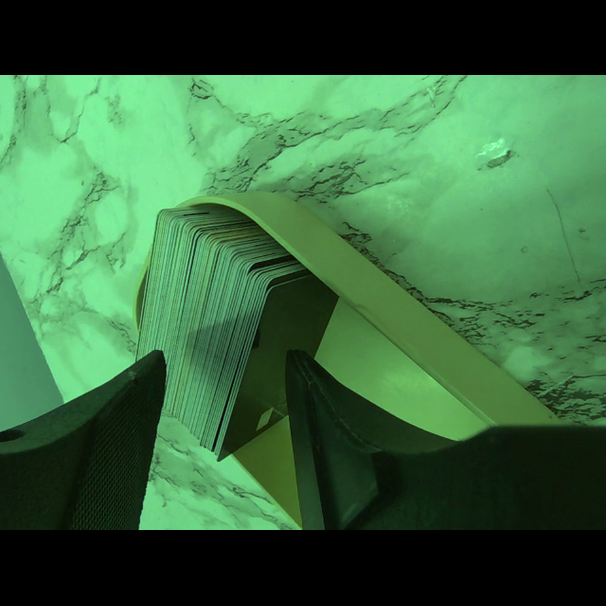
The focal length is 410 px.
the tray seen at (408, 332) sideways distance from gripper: Right: 5.8 centimeters
